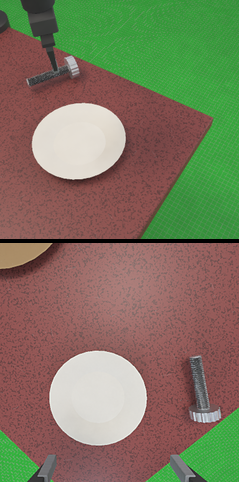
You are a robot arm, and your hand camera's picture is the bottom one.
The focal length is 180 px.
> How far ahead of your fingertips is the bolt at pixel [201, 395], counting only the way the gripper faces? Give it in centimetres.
18.1 centimetres
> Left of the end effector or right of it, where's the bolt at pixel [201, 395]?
right
